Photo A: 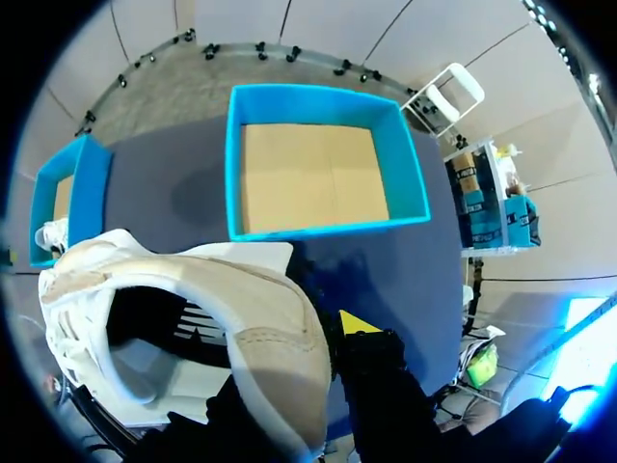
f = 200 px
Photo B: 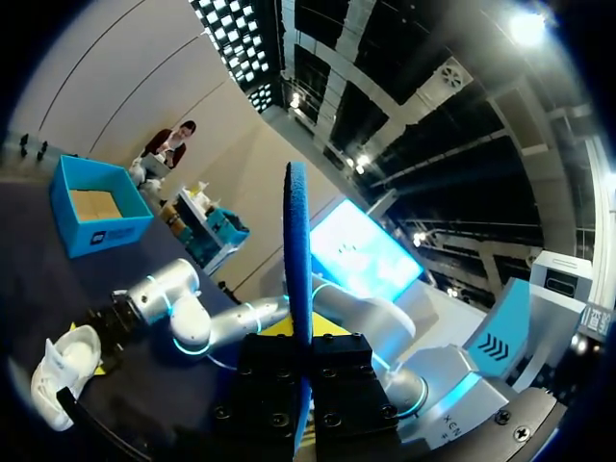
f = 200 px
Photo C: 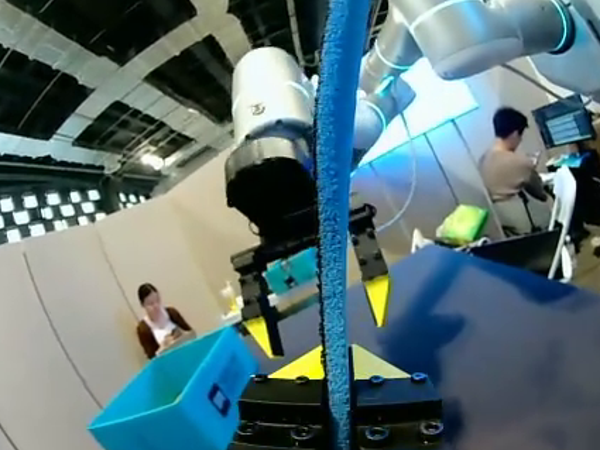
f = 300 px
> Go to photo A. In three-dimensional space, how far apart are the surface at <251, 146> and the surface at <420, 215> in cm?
40.8
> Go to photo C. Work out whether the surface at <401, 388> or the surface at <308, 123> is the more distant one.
surface at <308, 123>
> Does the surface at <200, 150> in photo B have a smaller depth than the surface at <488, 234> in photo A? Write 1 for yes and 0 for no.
0
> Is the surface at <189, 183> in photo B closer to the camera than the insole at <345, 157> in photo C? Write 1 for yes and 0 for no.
0
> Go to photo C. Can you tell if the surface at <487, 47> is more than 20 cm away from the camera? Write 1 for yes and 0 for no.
1
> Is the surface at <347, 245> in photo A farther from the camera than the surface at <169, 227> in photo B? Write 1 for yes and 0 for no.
0
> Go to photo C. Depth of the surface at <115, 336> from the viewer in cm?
185.9
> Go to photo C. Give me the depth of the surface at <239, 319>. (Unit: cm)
182.8
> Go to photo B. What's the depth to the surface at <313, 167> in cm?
228.5
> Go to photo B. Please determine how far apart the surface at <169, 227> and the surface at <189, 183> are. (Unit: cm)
101.8
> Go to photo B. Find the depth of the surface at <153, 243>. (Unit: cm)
71.2
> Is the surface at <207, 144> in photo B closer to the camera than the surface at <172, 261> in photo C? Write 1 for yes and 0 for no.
1
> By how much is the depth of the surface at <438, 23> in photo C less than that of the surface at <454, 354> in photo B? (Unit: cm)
5.5
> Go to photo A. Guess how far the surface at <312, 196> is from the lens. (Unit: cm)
44.9
